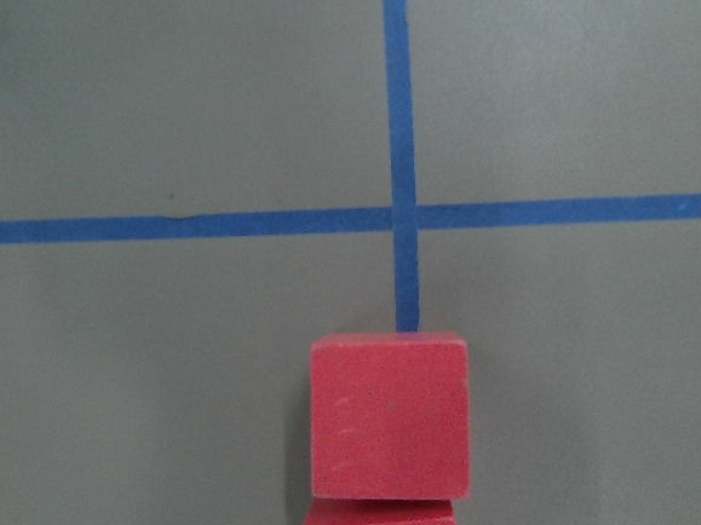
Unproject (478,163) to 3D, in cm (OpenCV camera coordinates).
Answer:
(5.3, -4.0, 23.0)

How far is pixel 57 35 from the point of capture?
0.817 feet

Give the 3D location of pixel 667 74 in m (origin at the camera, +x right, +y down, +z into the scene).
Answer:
(0.127, -0.076, 0.225)

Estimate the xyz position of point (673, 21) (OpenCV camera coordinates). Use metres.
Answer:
(0.130, -0.098, 0.226)

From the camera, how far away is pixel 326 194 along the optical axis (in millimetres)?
234

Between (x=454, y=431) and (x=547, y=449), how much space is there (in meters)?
0.066

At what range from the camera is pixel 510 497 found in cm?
22.0

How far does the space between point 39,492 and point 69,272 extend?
95 millimetres

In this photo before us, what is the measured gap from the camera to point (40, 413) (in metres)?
0.239

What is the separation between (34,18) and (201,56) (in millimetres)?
80

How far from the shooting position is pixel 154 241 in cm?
23.9

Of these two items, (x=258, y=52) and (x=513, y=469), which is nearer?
(x=513, y=469)

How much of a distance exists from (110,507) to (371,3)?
0.240m

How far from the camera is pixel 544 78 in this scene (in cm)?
22.9

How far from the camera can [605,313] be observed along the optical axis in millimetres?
221

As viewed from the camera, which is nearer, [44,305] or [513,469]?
[513,469]

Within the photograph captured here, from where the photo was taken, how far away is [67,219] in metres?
0.243

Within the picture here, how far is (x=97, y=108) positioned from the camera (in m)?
0.245

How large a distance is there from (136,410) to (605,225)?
0.683ft

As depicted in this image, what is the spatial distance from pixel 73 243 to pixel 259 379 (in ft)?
0.331
